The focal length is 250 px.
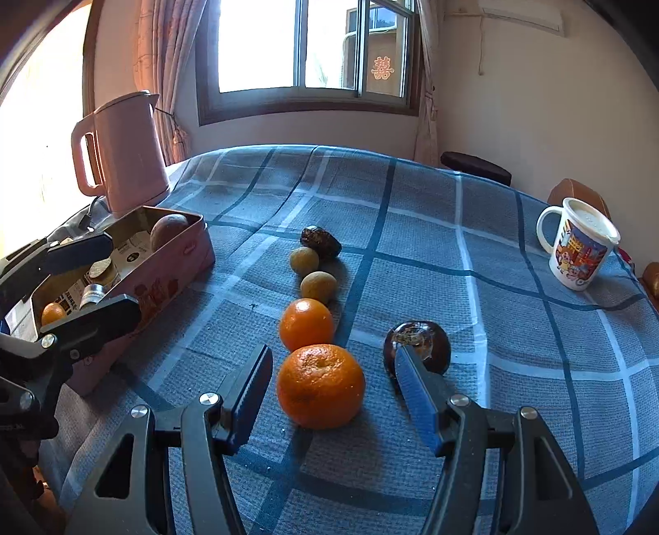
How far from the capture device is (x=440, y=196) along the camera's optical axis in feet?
1.048

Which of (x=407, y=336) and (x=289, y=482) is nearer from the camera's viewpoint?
(x=289, y=482)

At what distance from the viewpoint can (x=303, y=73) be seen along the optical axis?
1080mm

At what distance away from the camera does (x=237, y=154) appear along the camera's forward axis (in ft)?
1.311

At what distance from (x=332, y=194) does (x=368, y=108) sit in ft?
5.268

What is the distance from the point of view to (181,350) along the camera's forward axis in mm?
154

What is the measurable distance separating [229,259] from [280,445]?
179mm

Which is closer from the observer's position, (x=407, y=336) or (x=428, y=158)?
(x=407, y=336)

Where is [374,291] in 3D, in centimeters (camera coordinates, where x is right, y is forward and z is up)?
(3.5, 20.9, -0.7)

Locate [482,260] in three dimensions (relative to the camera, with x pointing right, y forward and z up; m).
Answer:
(0.171, 0.250, 0.026)

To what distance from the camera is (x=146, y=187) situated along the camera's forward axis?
1.129 ft

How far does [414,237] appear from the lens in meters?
0.279

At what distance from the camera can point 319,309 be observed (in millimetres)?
154

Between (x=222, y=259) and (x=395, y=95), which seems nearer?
(x=222, y=259)

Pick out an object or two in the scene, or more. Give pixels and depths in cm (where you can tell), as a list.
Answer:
- dark round fruit [424,348]: 13.7 cm
- small orange fruit [52,313]
- blue checked cloth [514,370]: 14.6 cm
- printed mug [579,246]
- pink tin box [173,271]: 18.8 cm
- dark wrinkled fruit [320,242]: 21.9 cm

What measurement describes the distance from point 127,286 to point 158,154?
361 millimetres

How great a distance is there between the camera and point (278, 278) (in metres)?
0.219

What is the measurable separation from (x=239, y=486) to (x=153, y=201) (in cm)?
46.6
